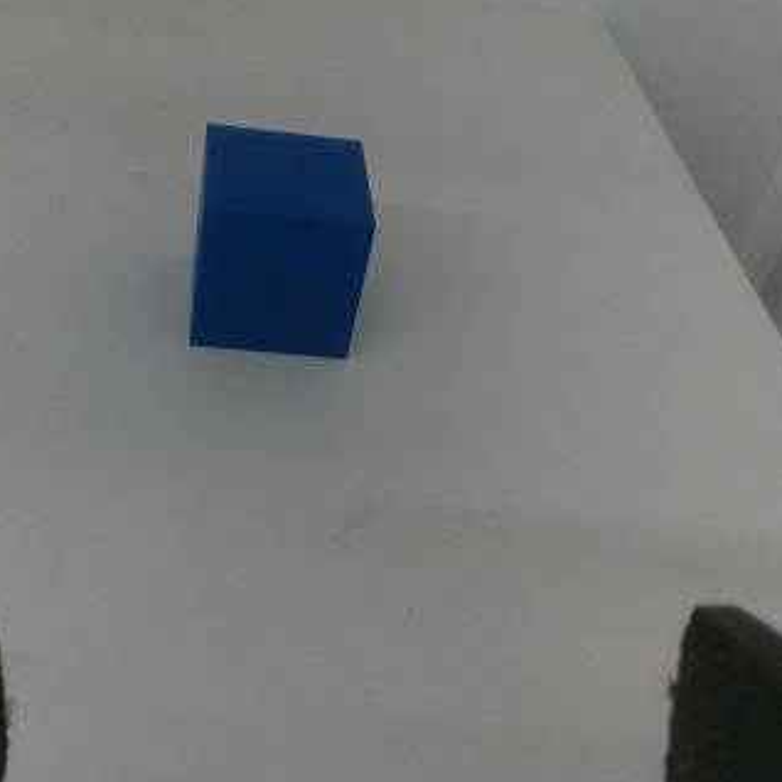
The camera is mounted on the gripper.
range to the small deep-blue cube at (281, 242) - 13 inches.
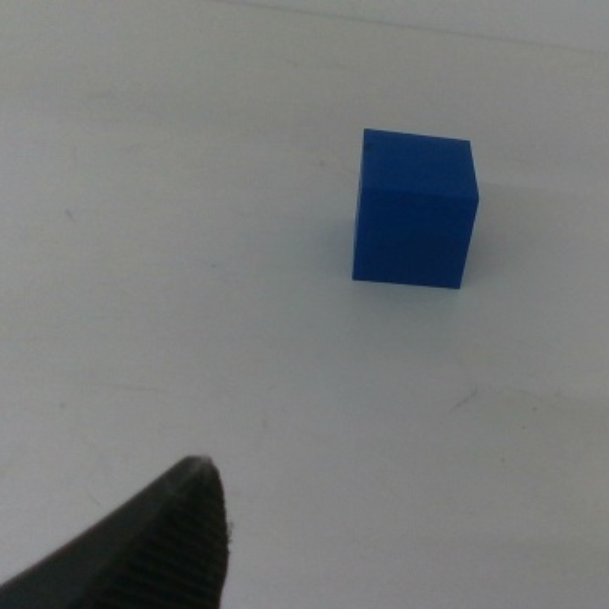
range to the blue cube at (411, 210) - 13 inches.
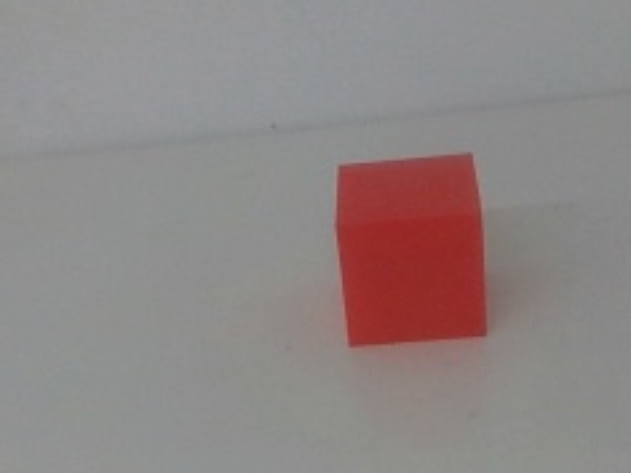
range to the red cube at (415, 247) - 17 inches.
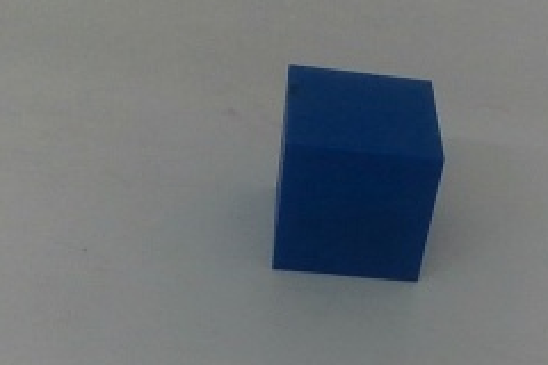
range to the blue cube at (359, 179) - 13 inches.
